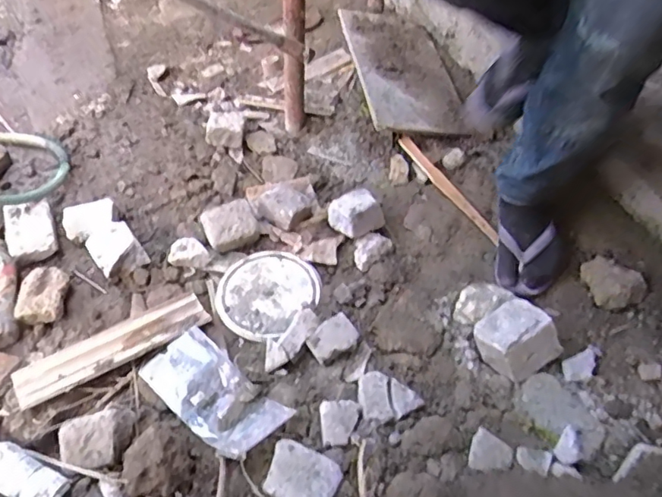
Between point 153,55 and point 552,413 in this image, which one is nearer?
point 552,413

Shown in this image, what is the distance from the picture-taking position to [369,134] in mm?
1163

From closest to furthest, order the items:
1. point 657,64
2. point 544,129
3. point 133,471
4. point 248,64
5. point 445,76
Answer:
point 657,64 → point 133,471 → point 544,129 → point 445,76 → point 248,64

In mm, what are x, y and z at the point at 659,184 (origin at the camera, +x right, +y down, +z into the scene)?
(531, -103, 891)

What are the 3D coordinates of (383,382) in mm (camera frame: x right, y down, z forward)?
(76, 196, 800)

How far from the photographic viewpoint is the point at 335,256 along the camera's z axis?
998 millimetres

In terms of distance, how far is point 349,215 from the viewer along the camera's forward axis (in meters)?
0.98

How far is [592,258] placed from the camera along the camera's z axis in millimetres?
941

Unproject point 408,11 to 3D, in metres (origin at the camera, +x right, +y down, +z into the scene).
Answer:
(0.206, -0.631, 1.454)

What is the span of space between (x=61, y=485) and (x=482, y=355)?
62.4 cm

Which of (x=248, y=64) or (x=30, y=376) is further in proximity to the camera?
(x=248, y=64)

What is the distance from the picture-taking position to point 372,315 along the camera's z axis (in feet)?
2.95

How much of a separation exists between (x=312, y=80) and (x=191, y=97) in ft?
0.99

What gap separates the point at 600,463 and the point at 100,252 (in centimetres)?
82.0

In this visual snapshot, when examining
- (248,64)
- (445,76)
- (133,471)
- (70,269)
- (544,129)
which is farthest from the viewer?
(248,64)

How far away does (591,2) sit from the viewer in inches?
23.00

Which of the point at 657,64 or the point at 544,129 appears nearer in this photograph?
the point at 657,64

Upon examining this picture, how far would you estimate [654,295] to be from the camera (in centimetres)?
88.9

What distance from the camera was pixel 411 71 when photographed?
1.23 metres

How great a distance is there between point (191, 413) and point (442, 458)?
1.169 ft

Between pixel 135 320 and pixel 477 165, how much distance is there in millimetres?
727

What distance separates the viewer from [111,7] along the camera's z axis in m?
1.67

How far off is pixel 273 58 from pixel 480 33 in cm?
52.3
